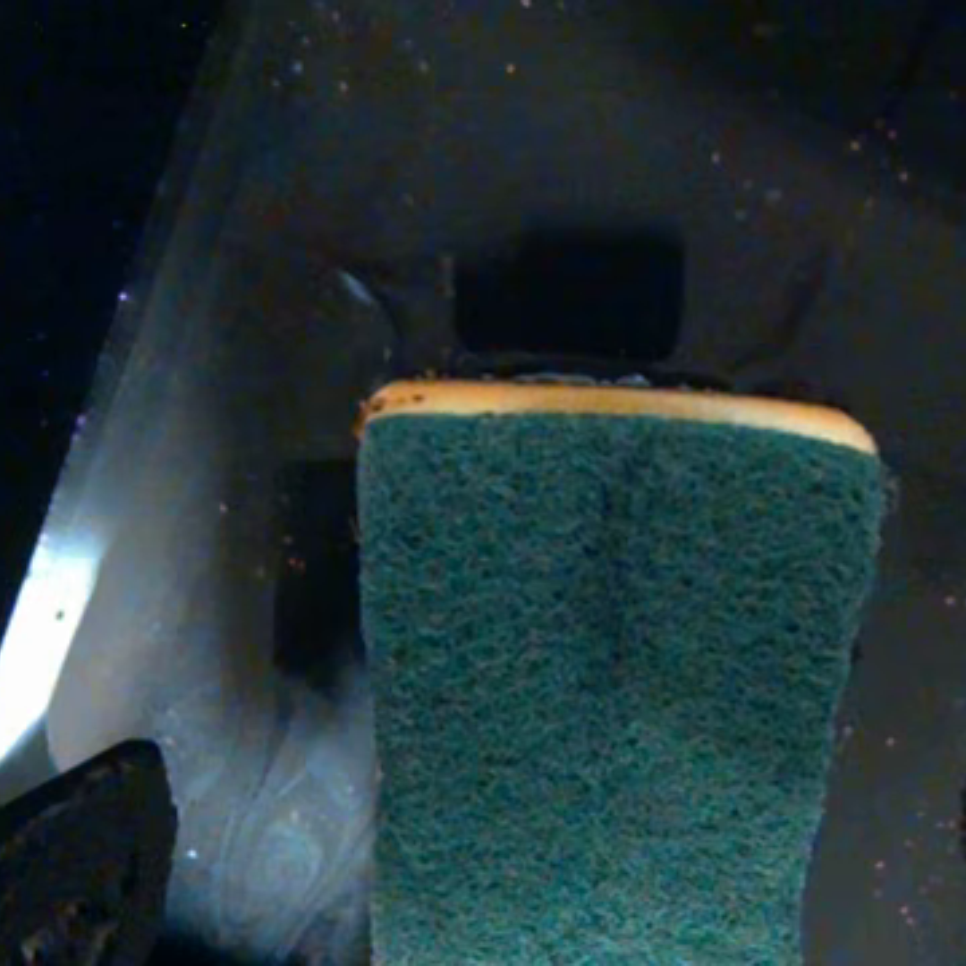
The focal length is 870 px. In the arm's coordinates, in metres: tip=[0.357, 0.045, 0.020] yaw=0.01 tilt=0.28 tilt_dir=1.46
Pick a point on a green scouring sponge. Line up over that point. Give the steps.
Green scouring sponge: at (618, 701)
Where the gripper would land: (558, 766)
Gap right in the picture ≈ 0.007 m
Gap up in the picture ≈ 0.008 m
Picture right, in the arm's axes = (cos(yaw), sin(yaw)) = (cos(0.01), sin(0.01)) = (1.000, 0.010)
Picture up, in the arm's axes = (-sin(yaw), cos(yaw)) = (-0.010, 1.000)
Move = gap right × picture right + gap up × picture up = 0.007 × (1.000, 0.010) + 0.008 × (-0.010, 1.000) = (0.007, 0.008) m
New position = tip + move = (0.357, 0.045) + (0.007, 0.008) = (0.364, 0.053) m
Length of the move = √(0.007² + 0.008²) = 0.011 m
Lined up already (within 0.02 m)? 0.011 < 0.02, so yes
